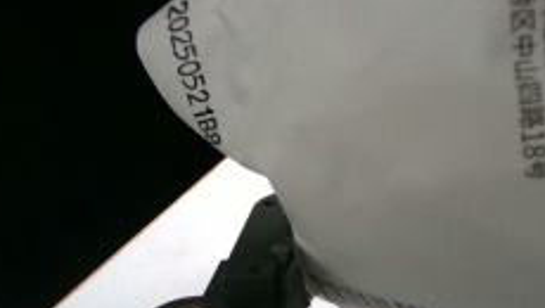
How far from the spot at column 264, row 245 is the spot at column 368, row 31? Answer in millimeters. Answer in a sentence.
As the crow flies, the spot at column 368, row 31 to the spot at column 264, row 245 is 41 mm.
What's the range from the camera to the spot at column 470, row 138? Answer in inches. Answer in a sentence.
In camera coordinates, the spot at column 470, row 138 has a depth of 2.3 in.
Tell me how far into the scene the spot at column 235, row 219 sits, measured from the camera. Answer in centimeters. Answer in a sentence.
Looking through the camera, the spot at column 235, row 219 is about 42.7 cm away.
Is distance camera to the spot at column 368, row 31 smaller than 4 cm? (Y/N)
N
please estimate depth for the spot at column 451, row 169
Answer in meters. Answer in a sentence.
In this image, the depth of the spot at column 451, row 169 is roughly 0.060 m.
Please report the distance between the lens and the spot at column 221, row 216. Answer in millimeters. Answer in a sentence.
Along the camera's viewing axis, the spot at column 221, row 216 is 442 mm out.
